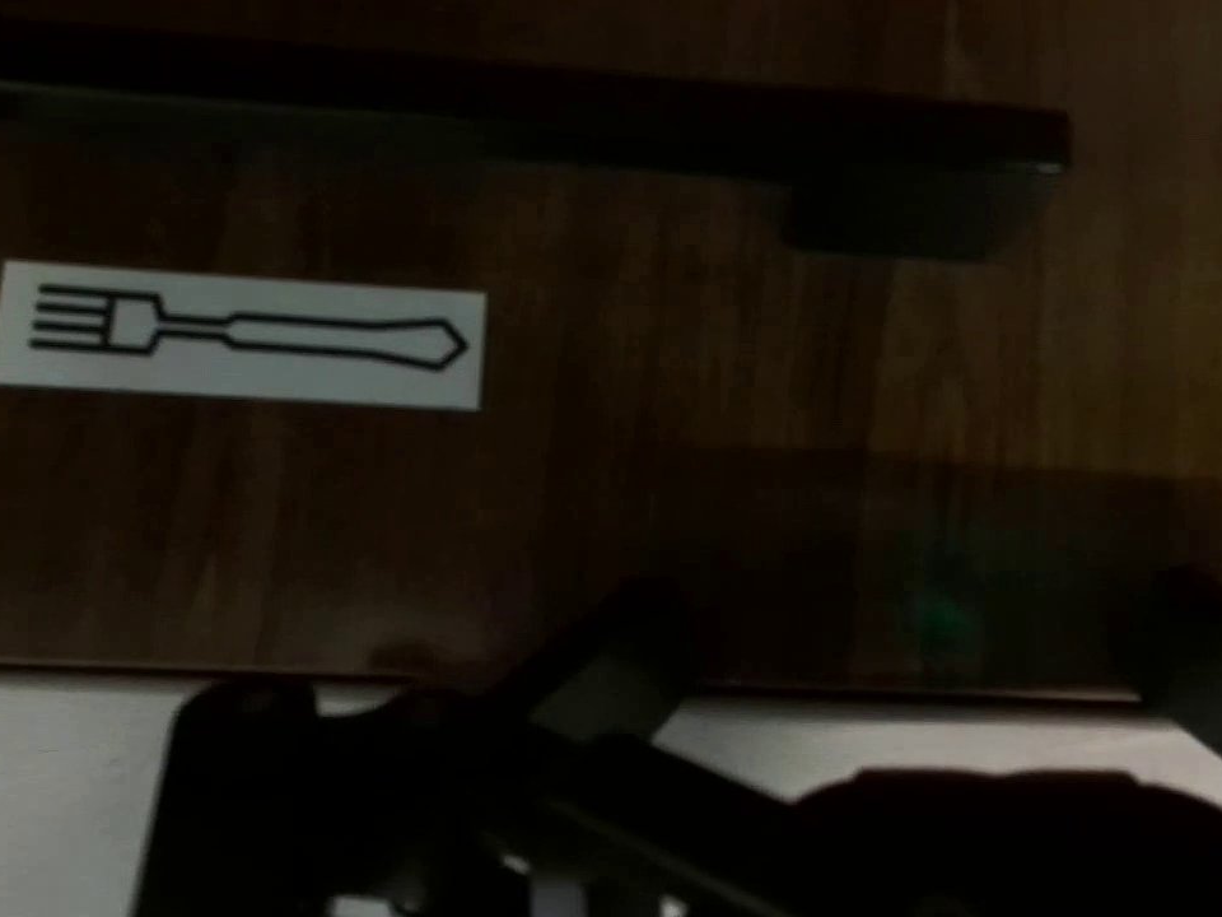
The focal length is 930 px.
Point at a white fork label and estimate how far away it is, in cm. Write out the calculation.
Location: (236, 334)
Edges: (233, 397), (239, 277)
Span in the image = √((239 - 233)² + (397 - 277)²) = 120 px
Actual span ≈ 1.9 cm
Distance = focal length × actual span / span in the image = 930 × 1.9 / 120 = 14.7 cm
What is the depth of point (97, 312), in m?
0.14
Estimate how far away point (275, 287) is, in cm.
14.5
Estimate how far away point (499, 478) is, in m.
0.14
